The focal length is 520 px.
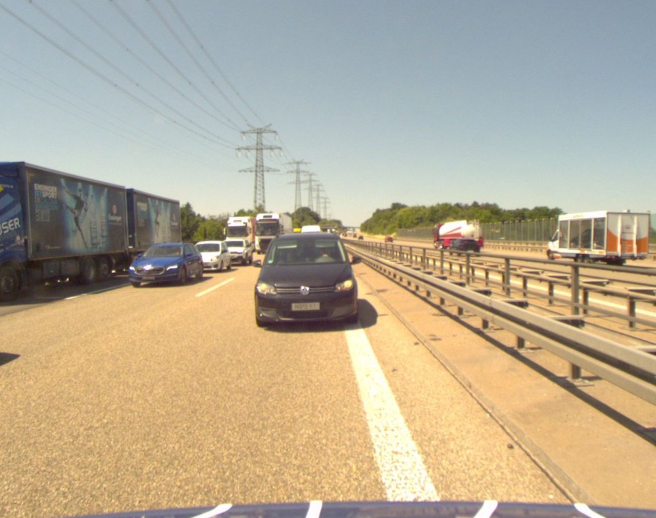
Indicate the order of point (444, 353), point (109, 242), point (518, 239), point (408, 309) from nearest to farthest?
point (444, 353), point (408, 309), point (109, 242), point (518, 239)

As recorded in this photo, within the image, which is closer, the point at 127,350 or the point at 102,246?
the point at 127,350

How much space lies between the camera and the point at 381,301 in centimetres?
1233

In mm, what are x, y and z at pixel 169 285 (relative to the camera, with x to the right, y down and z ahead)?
(-5685, 957, 18234)

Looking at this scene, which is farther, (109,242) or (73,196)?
(109,242)

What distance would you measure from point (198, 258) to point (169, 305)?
21.9 ft

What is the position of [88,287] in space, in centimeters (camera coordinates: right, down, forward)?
(-877, 101, 1859)

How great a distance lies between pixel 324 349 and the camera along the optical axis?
7.60 m

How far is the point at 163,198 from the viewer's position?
27.1m

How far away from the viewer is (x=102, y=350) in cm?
790

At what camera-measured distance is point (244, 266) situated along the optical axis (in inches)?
1139

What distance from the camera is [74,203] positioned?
1751cm

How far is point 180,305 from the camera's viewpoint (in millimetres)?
13012

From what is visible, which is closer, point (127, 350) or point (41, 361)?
point (41, 361)

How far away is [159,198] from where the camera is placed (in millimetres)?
26657

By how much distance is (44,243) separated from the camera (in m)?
15.6

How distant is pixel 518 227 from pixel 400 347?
61.0 m

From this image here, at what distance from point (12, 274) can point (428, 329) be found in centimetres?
1162

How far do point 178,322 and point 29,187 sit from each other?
7.86 metres

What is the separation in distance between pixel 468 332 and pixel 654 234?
22.0 metres

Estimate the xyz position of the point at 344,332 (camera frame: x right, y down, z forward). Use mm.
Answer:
(251, 1254, 8821)

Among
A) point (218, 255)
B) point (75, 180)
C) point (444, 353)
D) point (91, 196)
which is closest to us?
point (444, 353)

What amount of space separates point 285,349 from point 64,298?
414 inches
